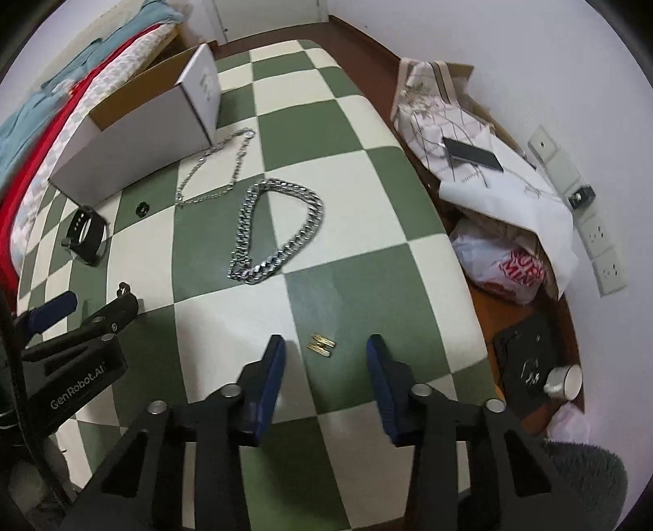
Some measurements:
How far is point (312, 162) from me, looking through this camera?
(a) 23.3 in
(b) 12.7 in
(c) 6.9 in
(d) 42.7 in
c
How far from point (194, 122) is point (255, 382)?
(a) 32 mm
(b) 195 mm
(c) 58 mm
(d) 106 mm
b
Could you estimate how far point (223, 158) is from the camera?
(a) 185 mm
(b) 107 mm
a
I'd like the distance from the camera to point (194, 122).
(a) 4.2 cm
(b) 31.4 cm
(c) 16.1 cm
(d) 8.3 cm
c
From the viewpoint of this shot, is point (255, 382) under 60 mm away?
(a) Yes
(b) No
b
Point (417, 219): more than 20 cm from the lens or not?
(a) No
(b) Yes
a
